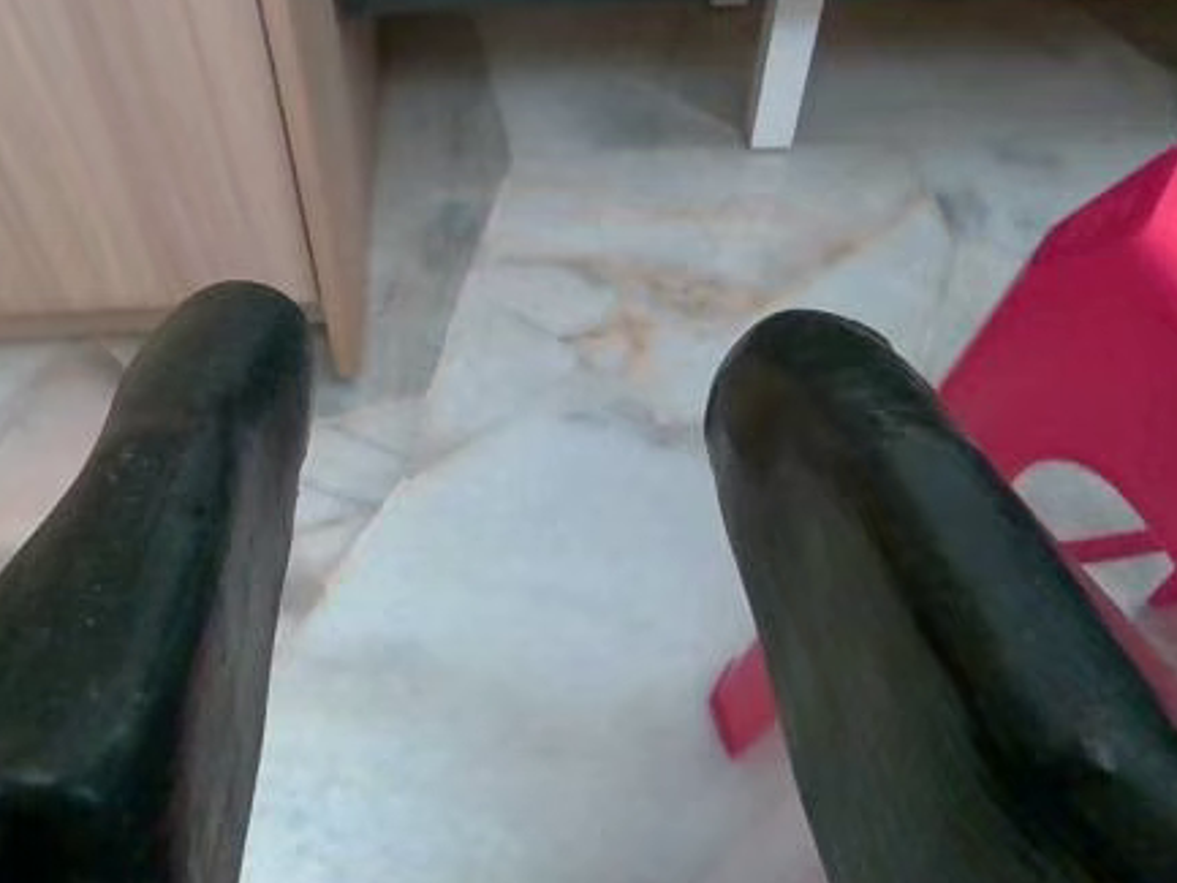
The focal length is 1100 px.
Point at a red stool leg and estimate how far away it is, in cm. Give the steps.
Location: (743, 705)
Endpoints: (732, 662), (752, 743)
Apparent size = √((752 - 732)² + (743 - 662)²) = 83 px
True size ≈ 4.6 cm
Distance = focal length · true size / apparent size = 1100 · 4.6 / 83 = 61.0 cm
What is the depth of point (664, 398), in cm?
82.8
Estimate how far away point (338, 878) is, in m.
0.614
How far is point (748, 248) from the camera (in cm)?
92.8
